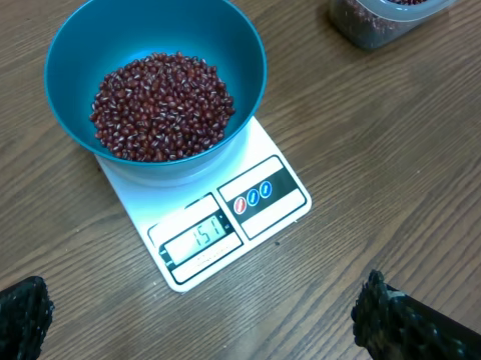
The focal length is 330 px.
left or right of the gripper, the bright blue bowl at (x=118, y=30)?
left
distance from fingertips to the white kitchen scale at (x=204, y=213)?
199 millimeters
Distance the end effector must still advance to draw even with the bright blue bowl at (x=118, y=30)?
252 millimeters
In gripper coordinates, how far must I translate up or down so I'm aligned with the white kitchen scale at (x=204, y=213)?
83 millimeters down
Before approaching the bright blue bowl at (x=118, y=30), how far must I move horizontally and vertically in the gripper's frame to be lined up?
82 millimeters left, 66 millimeters up
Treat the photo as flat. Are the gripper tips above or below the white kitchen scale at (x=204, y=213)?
below
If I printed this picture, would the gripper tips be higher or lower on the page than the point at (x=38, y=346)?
higher
